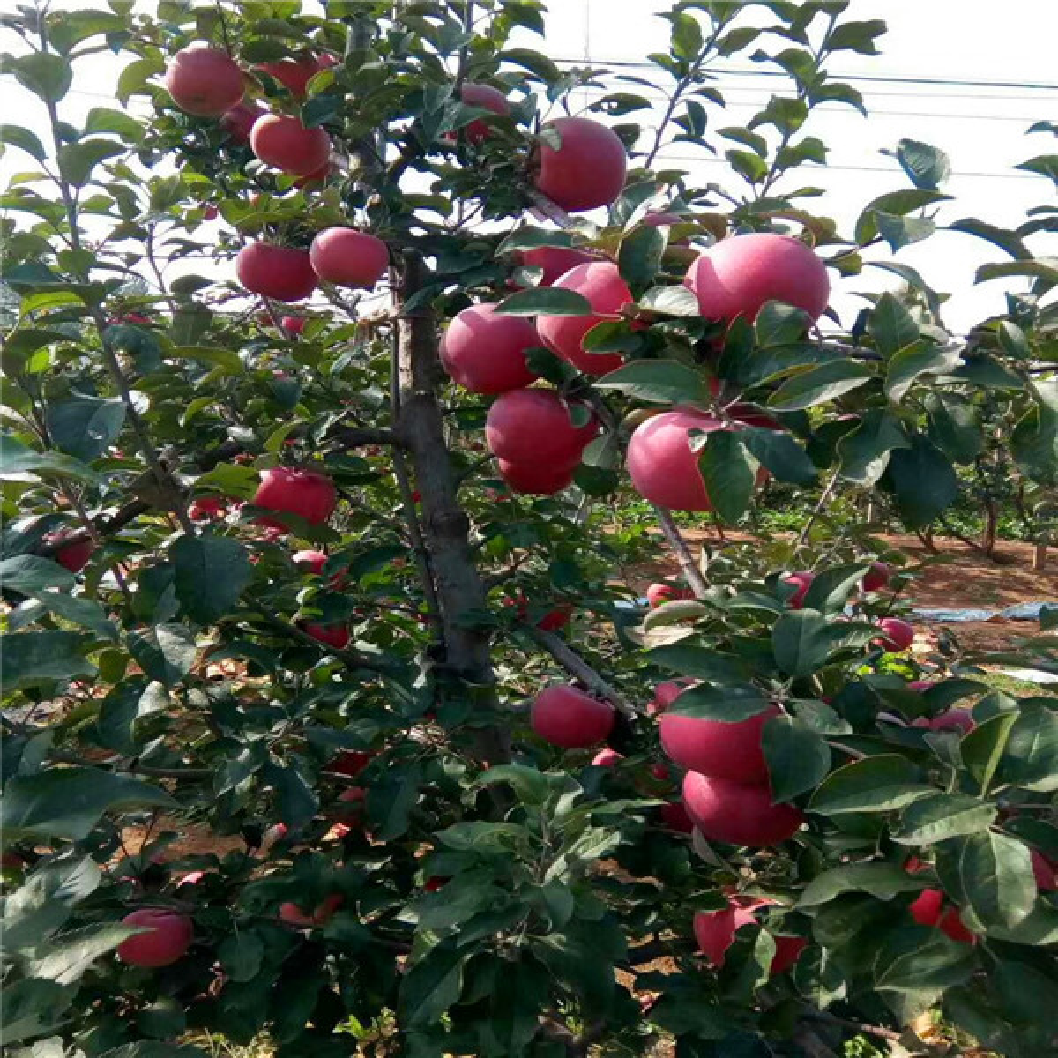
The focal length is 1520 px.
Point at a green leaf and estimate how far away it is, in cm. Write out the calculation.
Location: (857, 882)
Edge pixels: (801, 894), (921, 882)
Size in the image = √((921 - 801)² + (894 - 882)²) = 121 px
Physical size ≈ 7.4 cm
Depth = focal length · physical size / size in the image = 1520 · 7.4 / 121 = 93.0 cm
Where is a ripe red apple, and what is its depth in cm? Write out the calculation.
Location: (757, 277)
Edge pixels: (685, 279), (826, 275)
Size in the image = √((826 - 685)² + (279 - 275)²) = 141 px
Physical size ≈ 9.2 cm
Depth = focal length · physical size / size in the image = 1520 · 9.2 / 141 = 99.2 cm
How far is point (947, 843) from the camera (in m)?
0.894
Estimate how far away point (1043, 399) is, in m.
0.934
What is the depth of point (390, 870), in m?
1.371
